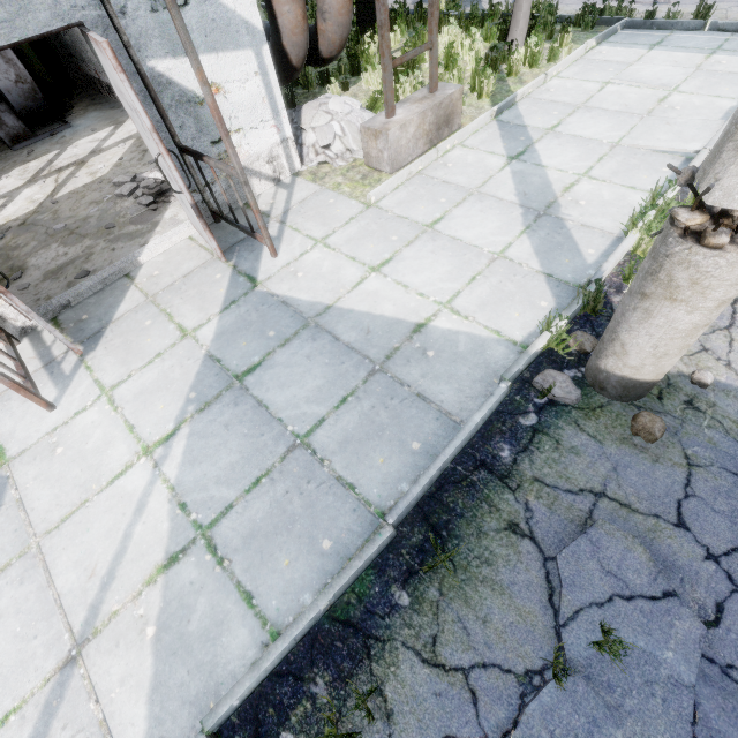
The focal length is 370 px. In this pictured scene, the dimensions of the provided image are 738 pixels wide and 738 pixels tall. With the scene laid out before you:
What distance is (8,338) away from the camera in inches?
165

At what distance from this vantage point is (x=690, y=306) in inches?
85.1

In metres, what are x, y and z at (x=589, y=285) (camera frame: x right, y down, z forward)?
(2.14, -0.81, 3.57)

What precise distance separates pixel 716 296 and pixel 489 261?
234 centimetres

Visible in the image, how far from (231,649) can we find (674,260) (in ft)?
11.7

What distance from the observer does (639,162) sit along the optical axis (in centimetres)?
493

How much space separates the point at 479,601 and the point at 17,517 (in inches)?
148

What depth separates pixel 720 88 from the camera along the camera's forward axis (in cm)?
581

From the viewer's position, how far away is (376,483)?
287 cm

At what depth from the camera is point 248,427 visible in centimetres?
333

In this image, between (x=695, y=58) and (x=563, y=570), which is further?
(x=695, y=58)

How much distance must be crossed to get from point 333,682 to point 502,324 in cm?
310

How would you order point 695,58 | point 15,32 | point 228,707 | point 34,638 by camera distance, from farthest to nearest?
point 695,58, point 15,32, point 34,638, point 228,707

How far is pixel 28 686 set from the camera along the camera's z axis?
7.86 ft

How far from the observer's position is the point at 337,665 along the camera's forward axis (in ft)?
7.36

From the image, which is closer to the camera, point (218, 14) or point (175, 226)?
point (218, 14)

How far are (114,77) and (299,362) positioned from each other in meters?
3.15

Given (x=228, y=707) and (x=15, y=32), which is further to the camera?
(x=15, y=32)

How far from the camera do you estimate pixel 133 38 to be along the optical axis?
3.92 m

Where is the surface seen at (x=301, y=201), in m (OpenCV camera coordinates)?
(-1.01, -2.51, 5.52)

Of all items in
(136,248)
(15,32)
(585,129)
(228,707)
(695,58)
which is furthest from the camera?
(695,58)

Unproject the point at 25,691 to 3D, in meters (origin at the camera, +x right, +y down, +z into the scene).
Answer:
(-2.22, 2.08, 2.38)

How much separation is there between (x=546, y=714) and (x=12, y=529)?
4.08 m
